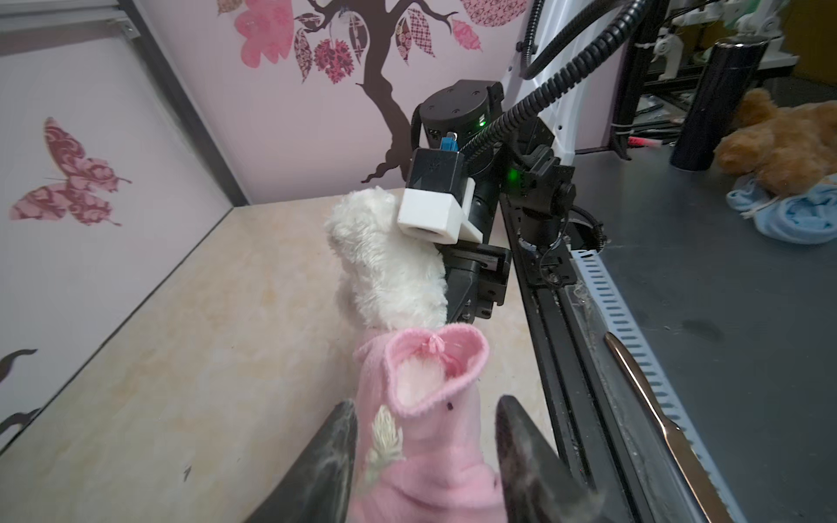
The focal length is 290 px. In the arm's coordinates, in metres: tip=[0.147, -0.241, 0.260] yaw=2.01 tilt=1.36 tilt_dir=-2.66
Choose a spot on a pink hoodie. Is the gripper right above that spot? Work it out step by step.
Pink hoodie: pixel (431, 474)
Spot straight below the gripper: (440, 462)
Offset right in the image ≈ -0.004 m
Offset up in the image ≈ -0.003 m
Image right, in the arm's axes = (cos(yaw), sin(yaw)) = (cos(2.01), sin(2.01)) = (-0.425, 0.905)
Image up, in the arm's axes = (-sin(yaw), cos(yaw)) = (-0.905, -0.425)
Move = offset right · image right + offset up · image up = -0.004 · (-0.425, 0.905) + (-0.003) · (-0.905, -0.425) = (0.004, -0.002) m
New position = tip + move = (0.147, -0.241) + (0.004, -0.002) = (0.151, -0.243) m
Distance to move = √(0.004² + (-0.002)²) = 0.004 m
Lined up (within 0.02 m)? 0.004 < 0.02, so yes
